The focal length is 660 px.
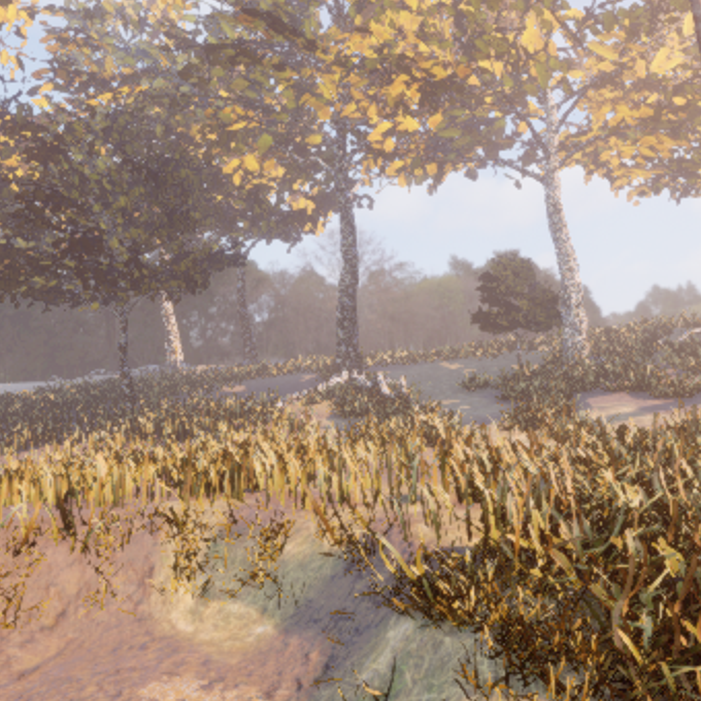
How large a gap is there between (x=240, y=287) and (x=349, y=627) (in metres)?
47.7

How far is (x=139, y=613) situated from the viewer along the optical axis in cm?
1203

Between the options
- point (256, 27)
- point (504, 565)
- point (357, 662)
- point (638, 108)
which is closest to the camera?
point (504, 565)

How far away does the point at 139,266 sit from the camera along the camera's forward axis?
32.9 meters

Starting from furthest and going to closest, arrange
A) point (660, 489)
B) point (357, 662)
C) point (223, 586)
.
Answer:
point (223, 586) → point (660, 489) → point (357, 662)

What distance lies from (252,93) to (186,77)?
4.53m

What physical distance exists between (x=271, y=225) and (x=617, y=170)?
2466 cm

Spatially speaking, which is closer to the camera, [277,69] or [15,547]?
[15,547]

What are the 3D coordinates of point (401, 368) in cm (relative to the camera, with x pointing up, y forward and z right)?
(-83, 4738, 326)

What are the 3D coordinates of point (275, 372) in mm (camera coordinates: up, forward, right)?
(-1327, 52367, -6189)

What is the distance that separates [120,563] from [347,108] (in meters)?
29.6

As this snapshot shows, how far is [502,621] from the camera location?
25.9 feet

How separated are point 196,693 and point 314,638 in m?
1.97

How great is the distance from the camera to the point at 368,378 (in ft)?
127

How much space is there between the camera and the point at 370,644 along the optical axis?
9737mm

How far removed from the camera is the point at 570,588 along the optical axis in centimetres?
932

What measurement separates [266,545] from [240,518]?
1.16 meters

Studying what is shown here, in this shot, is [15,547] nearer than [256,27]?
Yes

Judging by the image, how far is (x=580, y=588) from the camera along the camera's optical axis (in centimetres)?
888

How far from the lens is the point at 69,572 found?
486 inches

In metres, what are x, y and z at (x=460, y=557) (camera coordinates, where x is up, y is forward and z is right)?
(-2.73, 9.77, 1.44)

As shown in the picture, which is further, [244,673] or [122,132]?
[122,132]

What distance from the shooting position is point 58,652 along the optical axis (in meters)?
11.0
